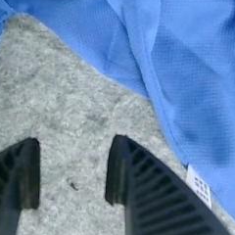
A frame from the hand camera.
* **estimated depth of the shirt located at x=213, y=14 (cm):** 21.0
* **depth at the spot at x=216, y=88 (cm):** 21.3
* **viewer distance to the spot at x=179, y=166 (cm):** 22.0
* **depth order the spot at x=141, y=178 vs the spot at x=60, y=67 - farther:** spot at x=60, y=67
